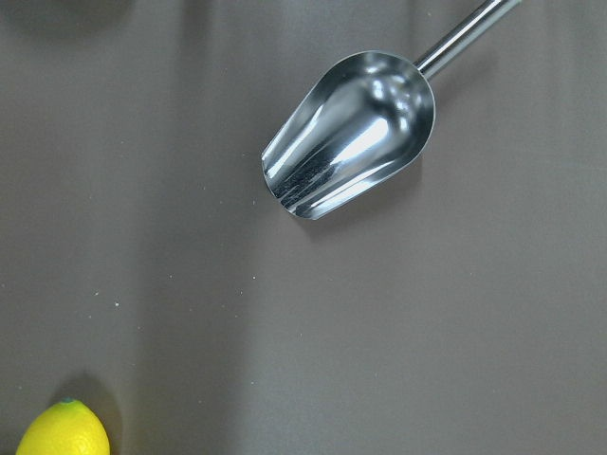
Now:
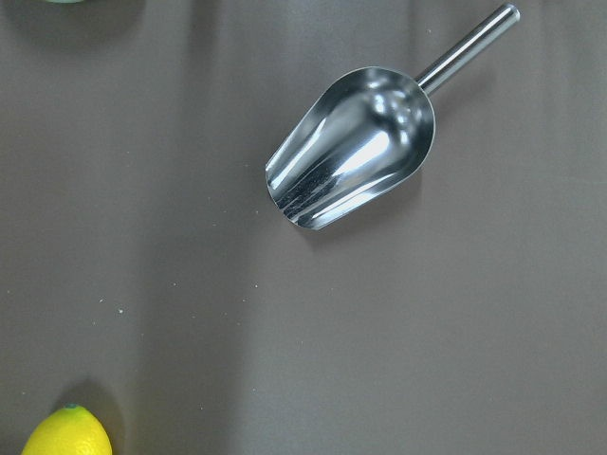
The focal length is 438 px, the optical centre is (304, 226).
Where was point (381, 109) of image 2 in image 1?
[380, 95]
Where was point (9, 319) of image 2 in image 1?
[3, 314]
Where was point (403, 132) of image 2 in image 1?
[402, 118]
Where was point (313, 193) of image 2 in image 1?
[311, 182]
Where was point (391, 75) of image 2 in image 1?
[389, 59]
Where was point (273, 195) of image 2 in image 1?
[270, 185]
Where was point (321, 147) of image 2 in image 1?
[319, 134]
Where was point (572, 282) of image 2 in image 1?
[576, 271]
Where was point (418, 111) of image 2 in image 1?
[418, 96]
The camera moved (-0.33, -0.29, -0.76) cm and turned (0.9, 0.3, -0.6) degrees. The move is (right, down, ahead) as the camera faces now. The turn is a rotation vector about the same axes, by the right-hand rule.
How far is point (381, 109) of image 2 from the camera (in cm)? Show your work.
In image 1: (380, 95)
Lens distortion: small
Without the rotation = (380, 95) rotated by (-0.9, -0.3, 0.6) degrees = (379, 103)
Parallax in y = 103 - 109 = -6 px, too small to triangulate
Estimated depth ~ 35.1 cm
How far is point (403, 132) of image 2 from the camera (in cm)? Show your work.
In image 1: (402, 118)
Lens distortion: small
Without the rotation = (402, 118) rotated by (-0.9, -0.3, 0.6) degrees = (400, 126)
Parallax in y = 126 - 132 = -6 px, too small to triangulate
Estimated depth ~ 34.9 cm
